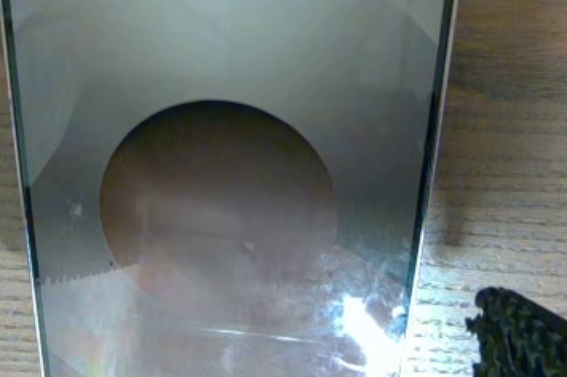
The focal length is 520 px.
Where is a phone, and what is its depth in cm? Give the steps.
Pixel: (227, 53)
Edges: (19, 172), (429, 176)
Span in the image = √((429 − 19)² + (176 − 172)²) = 410 px
Physical span ≈ 7.6 cm
Distance = focal length × physical span ÷ span in the image = 520 × 7.6 ÷ 410 = 9.6 cm
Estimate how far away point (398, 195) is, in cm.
9.4
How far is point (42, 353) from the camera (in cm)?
11.2
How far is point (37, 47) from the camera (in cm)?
9.1
